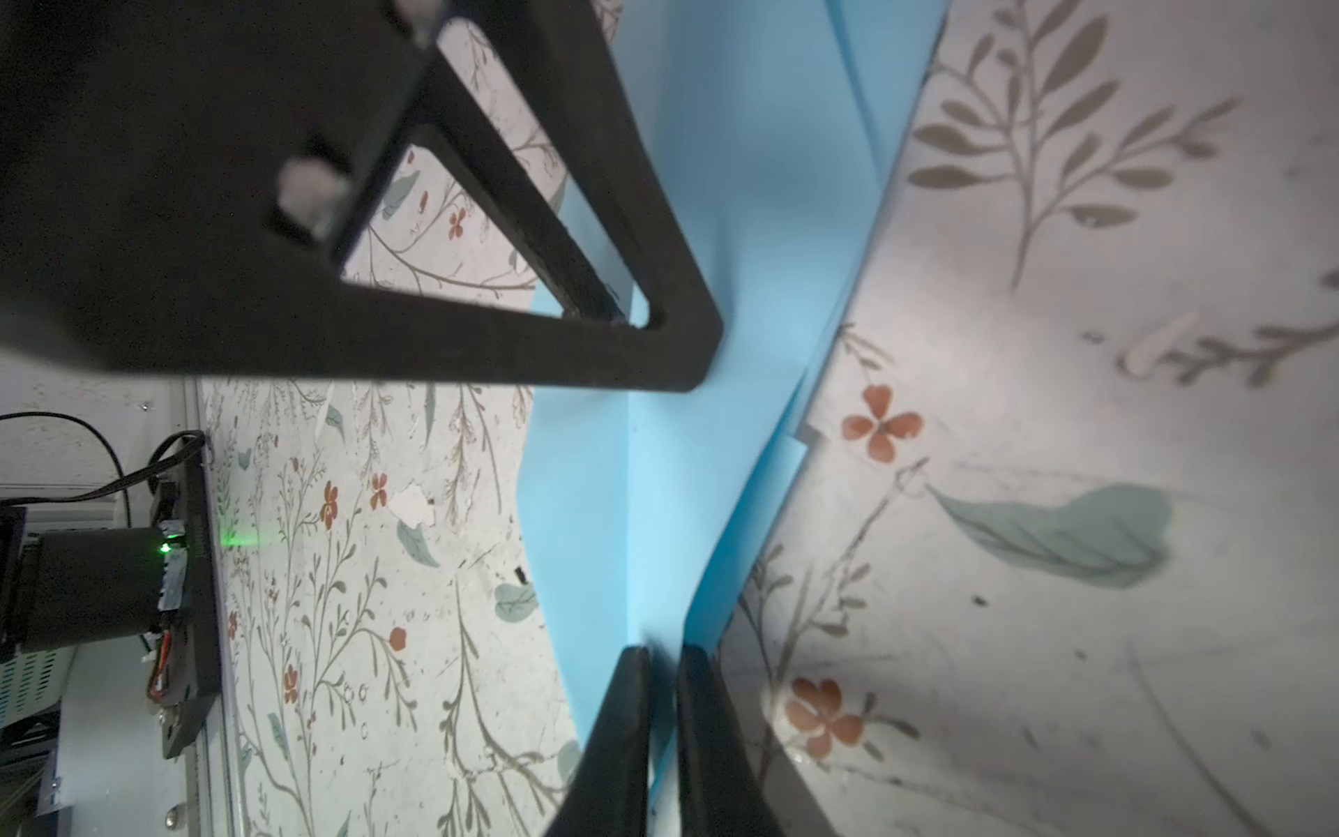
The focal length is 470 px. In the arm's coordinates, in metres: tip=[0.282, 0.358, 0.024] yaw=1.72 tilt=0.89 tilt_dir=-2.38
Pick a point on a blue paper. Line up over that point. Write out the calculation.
Blue paper: pixel (774, 91)
Where the gripper would land: (667, 671)
Error right in the image ≈ 0.031 m
Error up in the image ≈ 0.115 m
Image right, in the arm's axes = (cos(yaw), sin(yaw)) = (cos(1.72), sin(1.72)) = (-0.149, 0.989)
Image up, in the arm's axes = (-sin(yaw), cos(yaw)) = (-0.989, -0.149)
Move = error right * image right + error up * image up = 0.031 * (-0.149, 0.989) + 0.115 * (-0.989, -0.149) = (-0.118, 0.014) m
New position = tip + move = (0.282, 0.358) + (-0.118, 0.014) = (0.164, 0.372) m
Distance to move = sqrt((-0.118)^2 + 0.014^2) = 0.119 m
Lined up before the move (within 0.02 m)? 0.119 >= 0.02, so no
